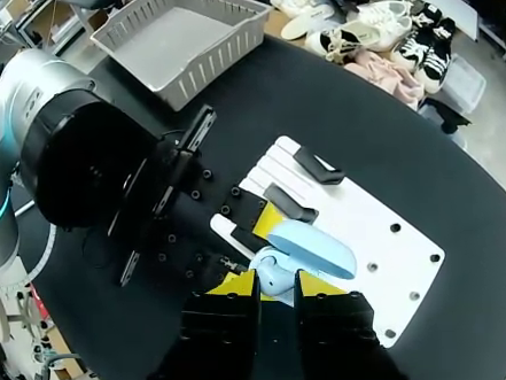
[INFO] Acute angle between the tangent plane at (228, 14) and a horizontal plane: 82°
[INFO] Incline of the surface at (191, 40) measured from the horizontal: 1°
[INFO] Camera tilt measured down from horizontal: 73°
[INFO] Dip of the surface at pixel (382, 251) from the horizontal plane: 0°
